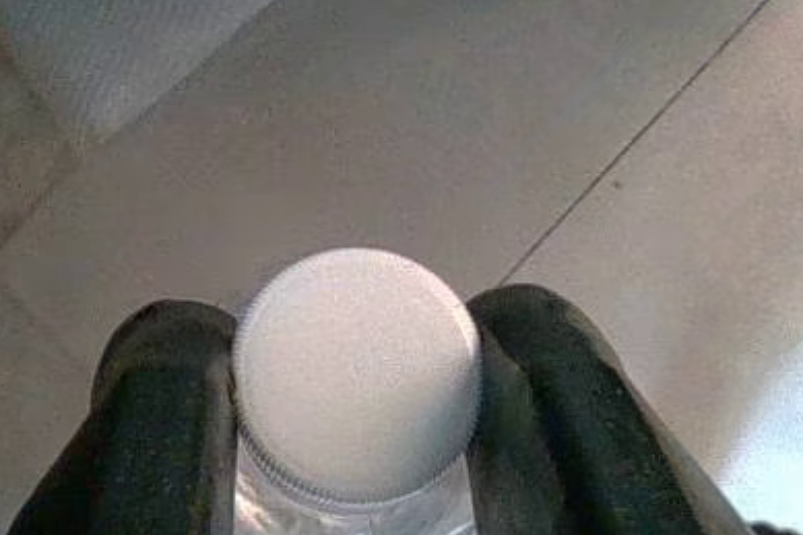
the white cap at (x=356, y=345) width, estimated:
2.6 cm
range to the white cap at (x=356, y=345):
8.8 cm
